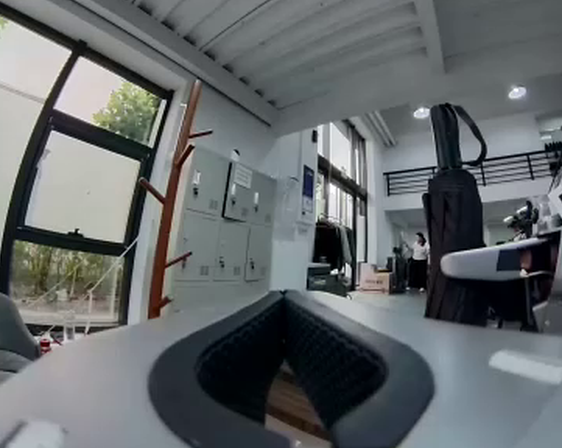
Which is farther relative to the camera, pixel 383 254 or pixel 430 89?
pixel 383 254

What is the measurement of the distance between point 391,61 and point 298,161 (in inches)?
72.69

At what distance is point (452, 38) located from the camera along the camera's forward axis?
1311mm

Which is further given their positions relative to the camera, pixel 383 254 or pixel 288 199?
pixel 383 254

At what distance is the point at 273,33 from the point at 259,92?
35.20 inches

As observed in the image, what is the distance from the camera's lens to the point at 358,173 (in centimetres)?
564.7

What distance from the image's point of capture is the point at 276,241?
2174mm

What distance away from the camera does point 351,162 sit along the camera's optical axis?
5.517 meters

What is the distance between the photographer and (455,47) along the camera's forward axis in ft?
4.574

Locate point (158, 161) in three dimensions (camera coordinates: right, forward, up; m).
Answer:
(-1.043, 1.804, 0.503)

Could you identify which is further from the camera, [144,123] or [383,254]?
[383,254]

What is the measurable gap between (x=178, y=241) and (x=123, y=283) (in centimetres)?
87.3

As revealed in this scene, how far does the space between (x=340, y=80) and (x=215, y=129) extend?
1401mm

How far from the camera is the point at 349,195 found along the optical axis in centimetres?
546.0

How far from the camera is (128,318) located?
5.803ft

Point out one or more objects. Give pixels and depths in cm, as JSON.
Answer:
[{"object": "rack", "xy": [168, 195], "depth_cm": 61.6}]

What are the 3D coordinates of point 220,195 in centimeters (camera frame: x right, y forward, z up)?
(-43.3, 163.7, 19.9)

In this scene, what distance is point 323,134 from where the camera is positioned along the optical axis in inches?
169.89
